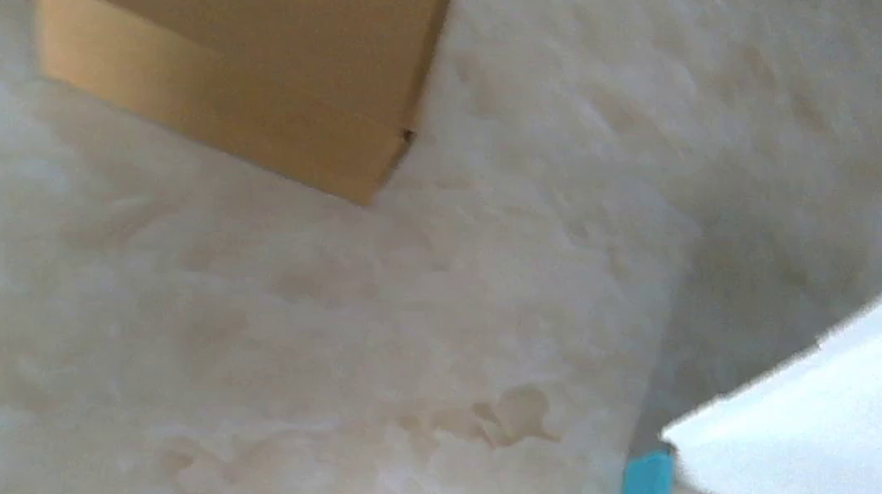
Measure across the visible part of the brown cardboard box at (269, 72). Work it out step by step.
Actual size: about 15.9 cm
Edge pixels: (45, 72), (427, 72)
Size in the image = 427 - 45 = 382 px
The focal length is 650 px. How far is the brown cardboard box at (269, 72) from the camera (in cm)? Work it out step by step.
Distance from the camera = focal length * actual size / size in the image = 650 * 15.9 / 382 = 27.1 cm
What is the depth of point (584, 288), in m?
0.33
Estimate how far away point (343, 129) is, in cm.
25.9
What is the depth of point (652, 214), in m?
0.36
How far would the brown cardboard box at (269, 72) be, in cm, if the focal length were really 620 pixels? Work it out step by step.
Distance from the camera = focal length * actual size / size in the image = 620 * 15.9 / 382 = 25.8 cm
